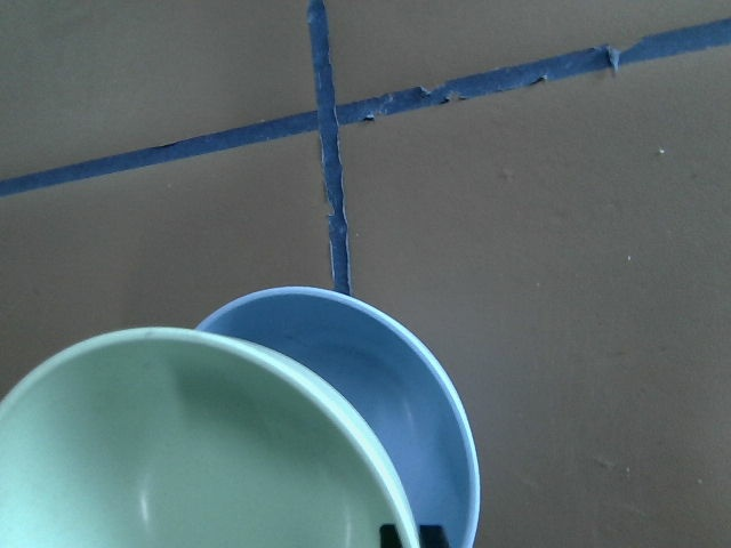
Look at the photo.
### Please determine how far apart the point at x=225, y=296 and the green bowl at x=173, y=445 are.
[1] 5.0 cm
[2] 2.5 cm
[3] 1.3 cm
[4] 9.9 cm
4

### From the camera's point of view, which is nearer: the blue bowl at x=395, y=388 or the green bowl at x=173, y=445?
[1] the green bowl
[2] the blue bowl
1

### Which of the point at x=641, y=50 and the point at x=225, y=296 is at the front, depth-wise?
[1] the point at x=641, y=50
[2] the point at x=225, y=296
1

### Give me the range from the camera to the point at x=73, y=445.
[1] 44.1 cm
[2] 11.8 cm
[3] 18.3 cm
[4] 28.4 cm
3

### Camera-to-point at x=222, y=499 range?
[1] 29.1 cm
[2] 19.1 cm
2

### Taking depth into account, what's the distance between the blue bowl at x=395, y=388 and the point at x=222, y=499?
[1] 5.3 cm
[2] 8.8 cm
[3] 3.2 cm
2

